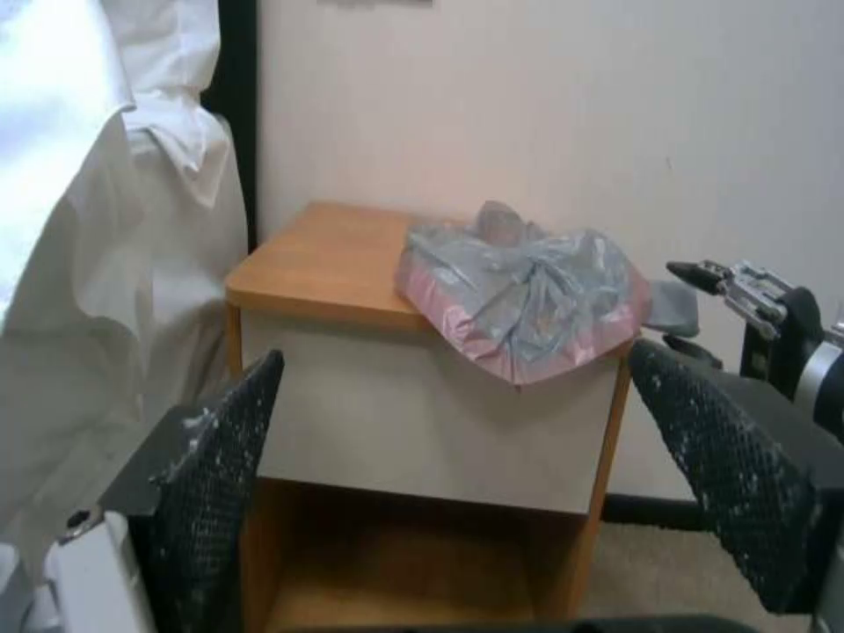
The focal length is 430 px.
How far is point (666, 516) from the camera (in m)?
0.862
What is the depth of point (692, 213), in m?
0.708
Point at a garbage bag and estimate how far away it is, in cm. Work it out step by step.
Pixel: (532, 301)
Opposite edges: (399, 262), (638, 331)
Size in the image = sqrt((638 - 399)^2 + (331 - 262)^2) = 249 px
Physical size: about 22.2 cm
Distance = focal length * physical size / size in the image = 430 * 22.2 / 249 = 38.3 cm
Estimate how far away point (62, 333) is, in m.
0.212
